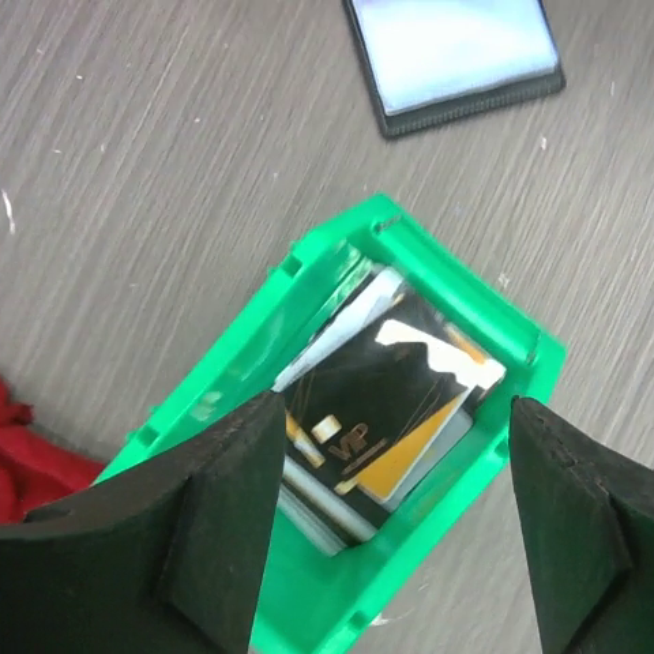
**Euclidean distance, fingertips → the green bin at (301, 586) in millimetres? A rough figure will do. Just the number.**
184

